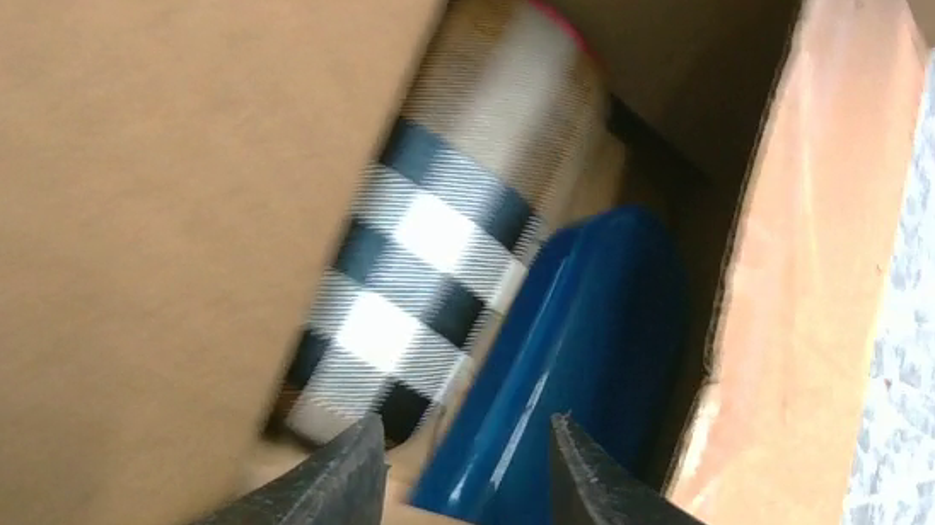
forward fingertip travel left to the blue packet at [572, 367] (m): 0.053
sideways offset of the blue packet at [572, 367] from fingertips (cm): 3.2 right
